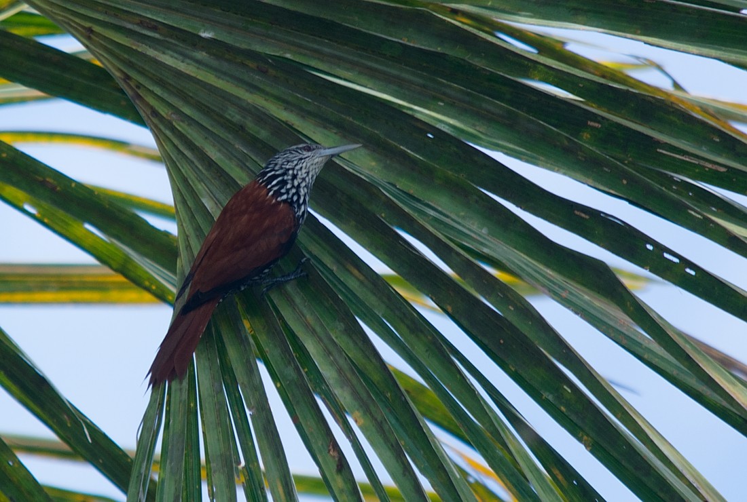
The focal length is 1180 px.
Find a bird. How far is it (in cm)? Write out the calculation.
Position in the image: (242, 249)
Opposite edges: (150, 386), (316, 146)
Size in the image = sqrt((316 - 150)**2 + (386 - 146)**2) = 292 px
True size ~ 18.5 cm
Distance from the camera = focal length * true size / size in the image = 1180 * 18.5 / 292 = 74.8 cm
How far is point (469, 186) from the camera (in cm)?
64.8
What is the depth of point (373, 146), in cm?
66.6
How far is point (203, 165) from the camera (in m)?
0.738
